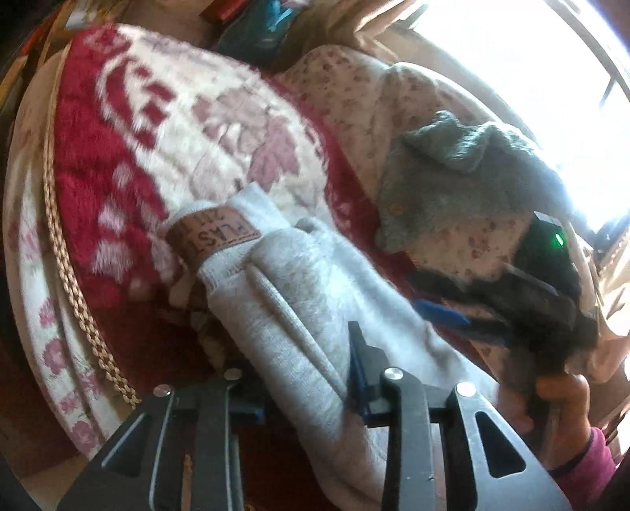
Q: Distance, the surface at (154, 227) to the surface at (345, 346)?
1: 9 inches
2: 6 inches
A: 2: 6 inches
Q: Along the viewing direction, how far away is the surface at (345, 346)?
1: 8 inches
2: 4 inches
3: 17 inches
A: 2: 4 inches
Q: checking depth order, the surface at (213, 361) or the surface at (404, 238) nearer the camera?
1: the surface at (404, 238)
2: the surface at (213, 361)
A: 2: the surface at (213, 361)
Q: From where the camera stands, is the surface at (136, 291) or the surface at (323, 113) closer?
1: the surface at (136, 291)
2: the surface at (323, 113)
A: 1: the surface at (136, 291)
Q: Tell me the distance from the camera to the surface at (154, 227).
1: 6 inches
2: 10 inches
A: 1: 6 inches
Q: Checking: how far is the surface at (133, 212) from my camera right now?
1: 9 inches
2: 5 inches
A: 2: 5 inches
